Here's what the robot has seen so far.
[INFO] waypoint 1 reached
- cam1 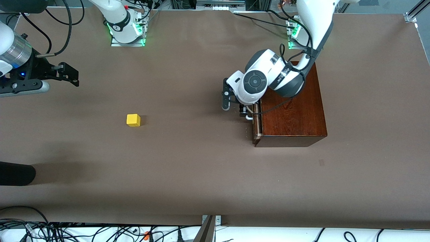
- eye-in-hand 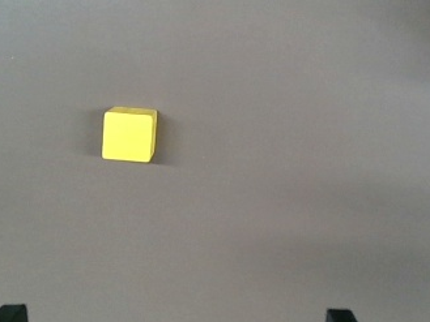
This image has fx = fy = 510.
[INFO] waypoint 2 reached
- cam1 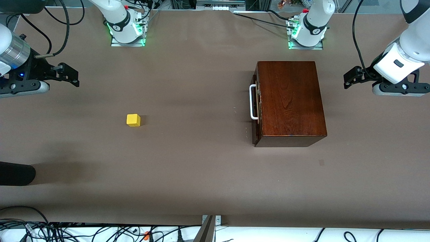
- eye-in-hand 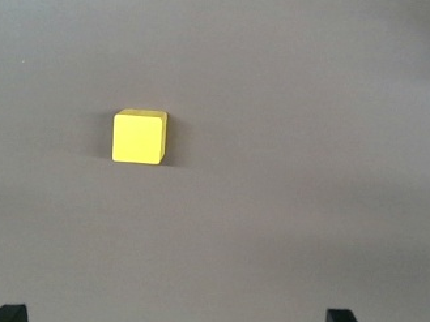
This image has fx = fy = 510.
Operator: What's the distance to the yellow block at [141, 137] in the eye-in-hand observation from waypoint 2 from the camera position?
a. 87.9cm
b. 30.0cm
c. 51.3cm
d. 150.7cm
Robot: c
